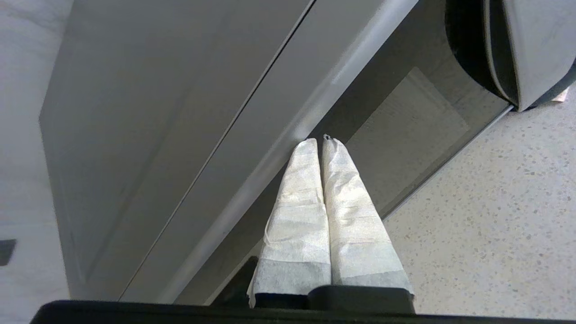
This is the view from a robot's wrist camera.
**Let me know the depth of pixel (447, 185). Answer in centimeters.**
32.4 centimeters

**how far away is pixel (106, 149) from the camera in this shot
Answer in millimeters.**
230 millimeters

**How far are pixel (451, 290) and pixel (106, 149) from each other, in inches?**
14.4 inches

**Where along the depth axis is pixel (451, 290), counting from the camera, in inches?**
12.3 inches

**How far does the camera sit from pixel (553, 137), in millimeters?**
269 millimeters

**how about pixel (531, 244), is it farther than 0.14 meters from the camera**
yep

